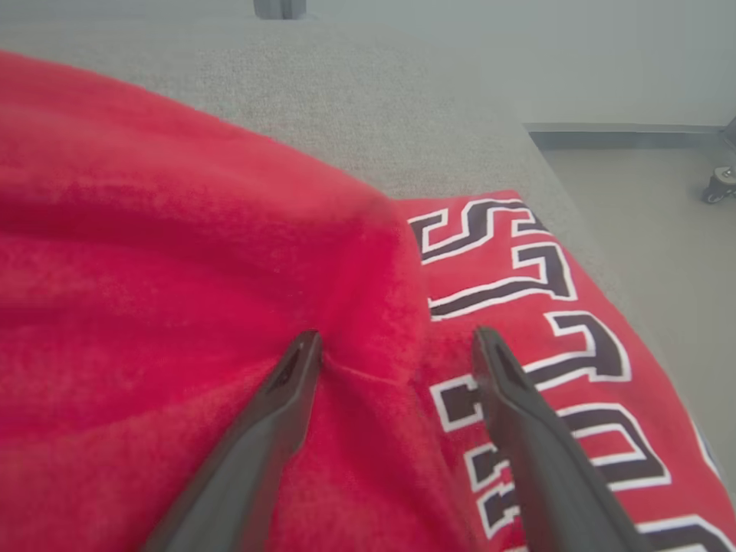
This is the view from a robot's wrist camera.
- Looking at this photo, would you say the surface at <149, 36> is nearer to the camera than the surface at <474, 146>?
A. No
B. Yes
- A
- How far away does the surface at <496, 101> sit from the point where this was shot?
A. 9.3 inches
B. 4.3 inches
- A
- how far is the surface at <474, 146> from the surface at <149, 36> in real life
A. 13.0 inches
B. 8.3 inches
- B
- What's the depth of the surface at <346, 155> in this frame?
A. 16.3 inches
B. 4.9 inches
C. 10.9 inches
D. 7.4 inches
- D
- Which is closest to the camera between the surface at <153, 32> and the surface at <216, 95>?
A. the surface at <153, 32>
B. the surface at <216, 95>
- B
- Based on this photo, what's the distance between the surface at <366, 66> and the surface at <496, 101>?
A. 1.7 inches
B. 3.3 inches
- B
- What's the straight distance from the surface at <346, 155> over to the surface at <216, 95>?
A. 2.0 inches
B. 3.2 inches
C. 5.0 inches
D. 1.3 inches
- B
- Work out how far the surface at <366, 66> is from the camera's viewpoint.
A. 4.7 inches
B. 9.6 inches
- B
